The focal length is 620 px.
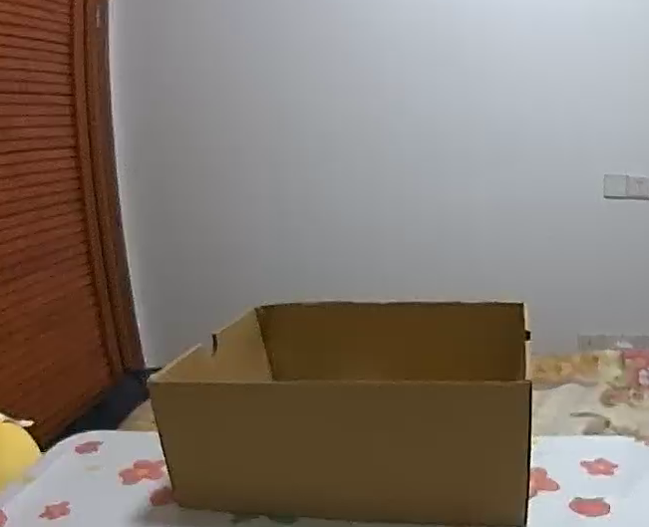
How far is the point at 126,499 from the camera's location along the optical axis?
0.535m

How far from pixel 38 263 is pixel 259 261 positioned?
1276 mm

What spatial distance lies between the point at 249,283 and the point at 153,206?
1.767 ft

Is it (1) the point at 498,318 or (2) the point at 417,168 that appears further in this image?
(2) the point at 417,168

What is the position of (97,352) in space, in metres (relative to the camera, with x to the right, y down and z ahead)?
(-0.556, 0.188, 1.411)

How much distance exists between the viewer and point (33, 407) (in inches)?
45.43

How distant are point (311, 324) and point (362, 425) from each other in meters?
0.260

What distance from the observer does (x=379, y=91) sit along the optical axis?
87.14 inches

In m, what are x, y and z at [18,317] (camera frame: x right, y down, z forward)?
(-0.631, 0.075, 1.148)

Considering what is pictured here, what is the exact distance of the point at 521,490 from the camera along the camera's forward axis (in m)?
0.418

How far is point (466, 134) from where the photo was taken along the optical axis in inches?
85.23

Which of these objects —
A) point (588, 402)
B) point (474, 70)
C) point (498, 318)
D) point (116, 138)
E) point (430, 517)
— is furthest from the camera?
point (116, 138)

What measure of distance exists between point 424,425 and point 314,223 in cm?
196.2

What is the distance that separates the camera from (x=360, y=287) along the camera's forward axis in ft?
7.775

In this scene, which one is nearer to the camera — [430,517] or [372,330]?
[430,517]

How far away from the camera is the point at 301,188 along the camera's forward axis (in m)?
2.353

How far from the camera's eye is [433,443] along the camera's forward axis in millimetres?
429

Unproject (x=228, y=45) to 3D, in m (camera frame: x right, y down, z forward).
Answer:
(-0.398, -0.874, 2.319)

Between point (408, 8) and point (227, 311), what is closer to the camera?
point (408, 8)

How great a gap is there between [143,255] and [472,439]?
7.681 feet

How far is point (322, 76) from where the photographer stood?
7.398 feet

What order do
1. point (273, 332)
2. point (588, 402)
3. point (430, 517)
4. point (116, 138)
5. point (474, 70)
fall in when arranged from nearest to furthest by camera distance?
point (430, 517) → point (273, 332) → point (588, 402) → point (474, 70) → point (116, 138)

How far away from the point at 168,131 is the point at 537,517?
90.39 inches
